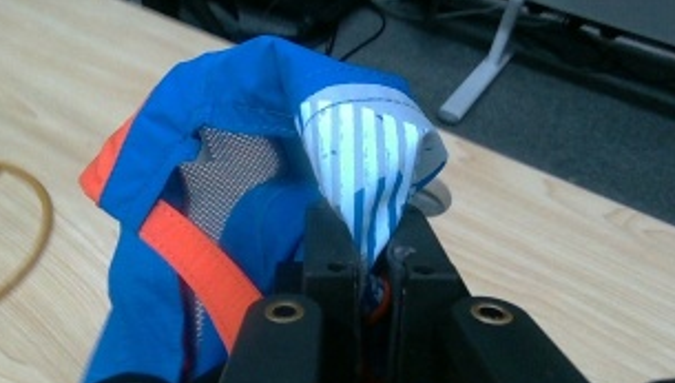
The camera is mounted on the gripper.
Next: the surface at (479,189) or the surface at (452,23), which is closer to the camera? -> the surface at (479,189)
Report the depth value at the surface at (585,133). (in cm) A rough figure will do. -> ~150 centimetres
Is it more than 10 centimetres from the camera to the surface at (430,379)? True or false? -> false
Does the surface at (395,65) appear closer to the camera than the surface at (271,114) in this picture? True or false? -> false
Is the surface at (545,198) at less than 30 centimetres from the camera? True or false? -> false
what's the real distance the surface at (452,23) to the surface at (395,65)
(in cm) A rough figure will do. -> ~41 centimetres
